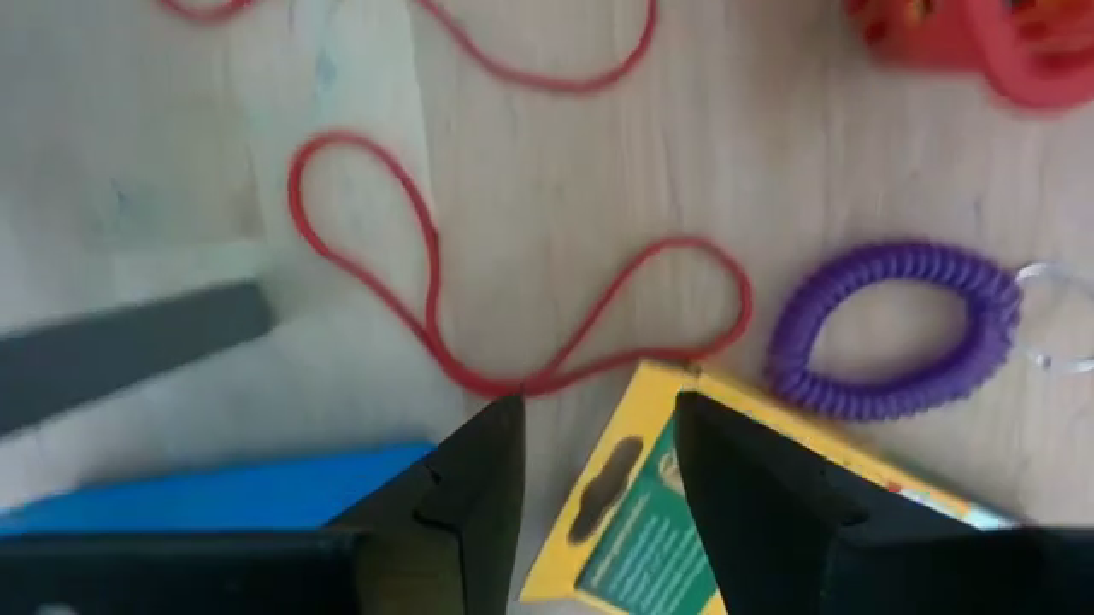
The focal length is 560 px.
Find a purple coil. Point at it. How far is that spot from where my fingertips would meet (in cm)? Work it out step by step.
Where the fingertips would meet: at (602, 409), depth ≈ 11.0 cm
Purple coil: at (917, 262), depth ≈ 12.4 cm
Forward = object depth - fingertip depth = 12.4 - 11.0 = 1.4 cm
Right of the fingertips ≈ 7.2 cm
Down from the fingertips ≈ -3.0 cm
Straight-line distance = √(forward² + right² + down²) = √(1.4² + 7.2² + (-3.0)²) = 7.9 cm
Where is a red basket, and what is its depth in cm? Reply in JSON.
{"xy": [1019, 41], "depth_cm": 7.2}
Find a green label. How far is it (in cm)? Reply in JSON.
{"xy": [646, 573], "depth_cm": 15.7}
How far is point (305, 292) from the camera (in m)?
0.145
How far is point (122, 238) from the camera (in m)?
0.145
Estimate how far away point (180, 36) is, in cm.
13.1
